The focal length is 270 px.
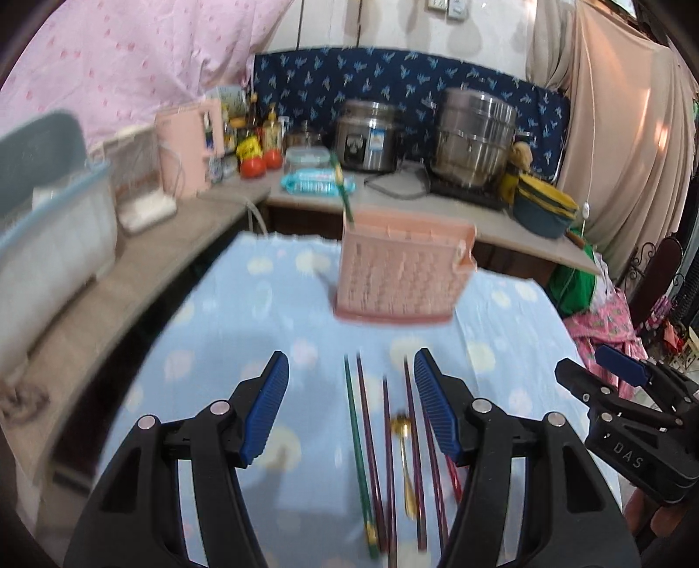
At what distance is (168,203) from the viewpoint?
497 millimetres

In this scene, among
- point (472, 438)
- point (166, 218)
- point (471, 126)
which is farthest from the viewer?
point (471, 126)

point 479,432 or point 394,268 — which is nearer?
point 479,432

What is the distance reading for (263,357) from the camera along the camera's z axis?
0.311 meters

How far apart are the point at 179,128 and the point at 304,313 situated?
21.63 inches

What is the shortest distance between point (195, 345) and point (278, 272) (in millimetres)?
189

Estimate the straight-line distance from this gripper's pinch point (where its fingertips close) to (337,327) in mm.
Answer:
240

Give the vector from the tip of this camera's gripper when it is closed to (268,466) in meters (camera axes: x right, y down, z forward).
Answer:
(-0.080, 0.146, 0.080)

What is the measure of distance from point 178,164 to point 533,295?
0.886m

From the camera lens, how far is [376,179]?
0.865 m

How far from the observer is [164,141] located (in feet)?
1.541

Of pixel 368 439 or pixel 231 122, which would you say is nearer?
pixel 368 439

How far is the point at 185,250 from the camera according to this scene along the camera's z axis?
402mm

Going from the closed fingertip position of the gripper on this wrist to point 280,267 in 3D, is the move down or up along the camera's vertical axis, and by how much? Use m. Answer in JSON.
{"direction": "up", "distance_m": 0.063}

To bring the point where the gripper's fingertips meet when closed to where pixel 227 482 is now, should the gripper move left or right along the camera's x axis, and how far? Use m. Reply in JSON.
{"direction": "left", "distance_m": 0.029}

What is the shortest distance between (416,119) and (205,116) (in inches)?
33.56

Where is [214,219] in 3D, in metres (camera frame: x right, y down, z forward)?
(-0.281, -0.132, 0.495)

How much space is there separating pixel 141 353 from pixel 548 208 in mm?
994

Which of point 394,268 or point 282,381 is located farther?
point 394,268

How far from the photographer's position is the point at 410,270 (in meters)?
0.327

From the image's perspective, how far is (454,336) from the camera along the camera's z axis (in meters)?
0.379

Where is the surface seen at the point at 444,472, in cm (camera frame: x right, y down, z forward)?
(9.9, 19.9, 22.0)

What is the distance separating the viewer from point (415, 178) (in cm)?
93.6

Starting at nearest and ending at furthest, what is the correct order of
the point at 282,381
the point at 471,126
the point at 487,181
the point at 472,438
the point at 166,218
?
the point at 472,438 < the point at 282,381 < the point at 166,218 < the point at 471,126 < the point at 487,181

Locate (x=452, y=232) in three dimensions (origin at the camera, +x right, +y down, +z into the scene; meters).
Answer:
(0.148, -0.074, 0.365)

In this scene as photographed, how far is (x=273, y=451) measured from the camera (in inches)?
8.83

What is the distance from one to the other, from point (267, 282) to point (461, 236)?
0.308m
